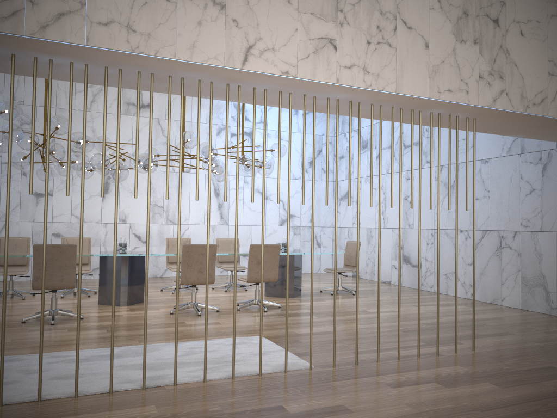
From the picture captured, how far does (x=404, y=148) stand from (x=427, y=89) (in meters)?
6.17

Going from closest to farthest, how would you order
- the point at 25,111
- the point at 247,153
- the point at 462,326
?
1. the point at 462,326
2. the point at 25,111
3. the point at 247,153

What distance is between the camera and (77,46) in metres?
3.37

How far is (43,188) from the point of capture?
10.4m

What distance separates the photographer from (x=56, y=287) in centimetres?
608

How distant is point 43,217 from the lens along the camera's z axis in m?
10.4

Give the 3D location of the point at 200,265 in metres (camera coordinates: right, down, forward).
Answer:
(-1.10, 0.79, 6.81)

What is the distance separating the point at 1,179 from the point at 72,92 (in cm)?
784

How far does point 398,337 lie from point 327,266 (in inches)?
335

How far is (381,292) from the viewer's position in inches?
370

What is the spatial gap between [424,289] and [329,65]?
6882mm

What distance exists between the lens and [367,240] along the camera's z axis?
38.5 ft

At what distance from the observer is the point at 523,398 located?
366cm

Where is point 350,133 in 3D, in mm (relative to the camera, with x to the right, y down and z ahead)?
(666, -707, 4494)

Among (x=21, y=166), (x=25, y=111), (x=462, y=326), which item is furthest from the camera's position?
(x=25, y=111)

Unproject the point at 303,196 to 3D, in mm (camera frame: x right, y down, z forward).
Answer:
(225, -109, 4282)

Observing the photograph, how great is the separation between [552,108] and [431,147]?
5.03ft

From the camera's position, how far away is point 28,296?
26.8 feet

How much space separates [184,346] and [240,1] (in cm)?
330

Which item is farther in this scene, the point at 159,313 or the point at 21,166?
the point at 21,166

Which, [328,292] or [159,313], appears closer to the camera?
[159,313]

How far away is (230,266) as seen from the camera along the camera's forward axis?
9.38 metres

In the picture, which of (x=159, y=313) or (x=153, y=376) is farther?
(x=159, y=313)
